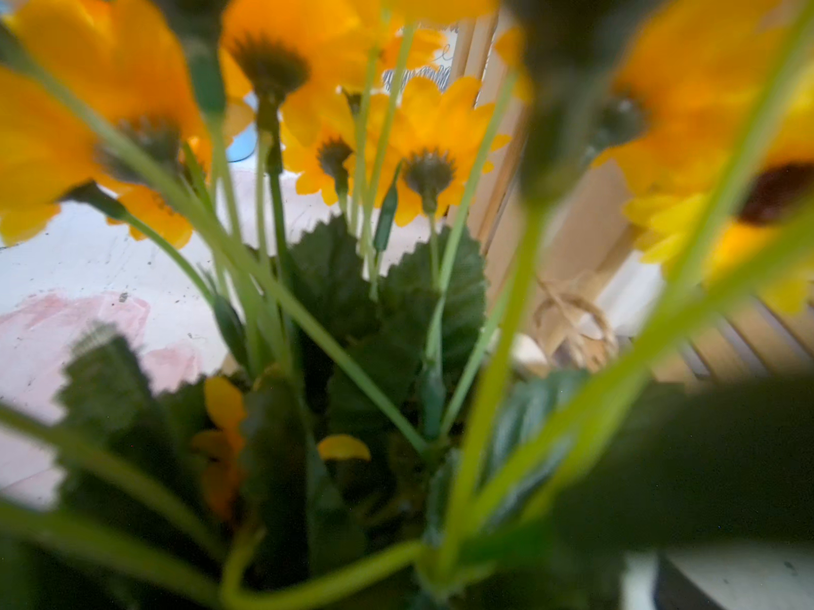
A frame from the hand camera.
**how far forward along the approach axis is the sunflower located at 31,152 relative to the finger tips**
Approx. 19 mm.

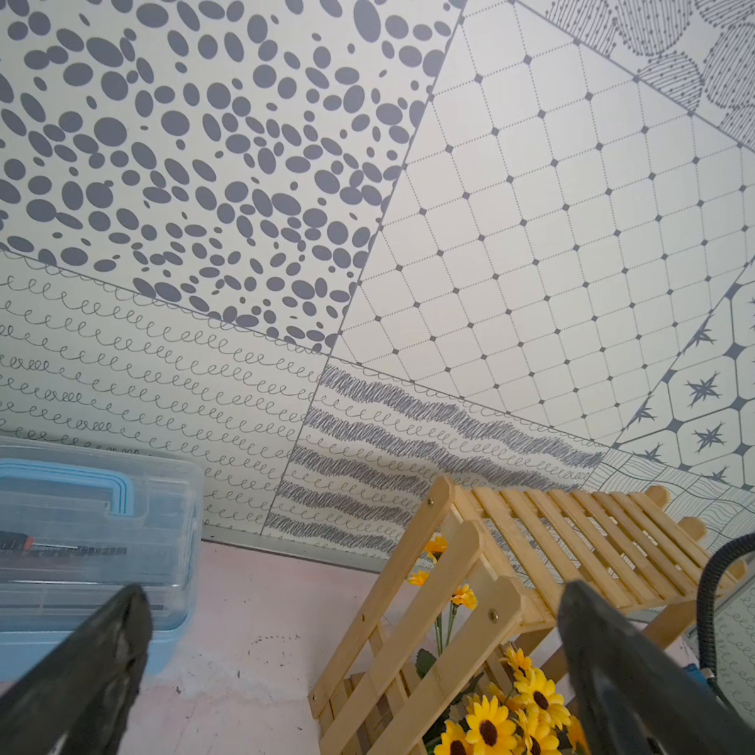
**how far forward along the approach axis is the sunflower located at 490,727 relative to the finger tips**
Approx. 94 mm.

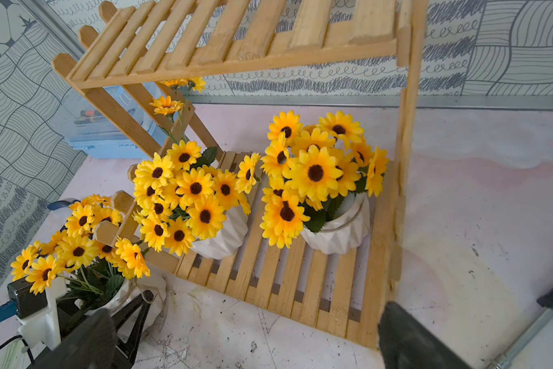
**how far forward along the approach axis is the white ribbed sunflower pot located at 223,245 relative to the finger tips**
Approx. 216 mm.

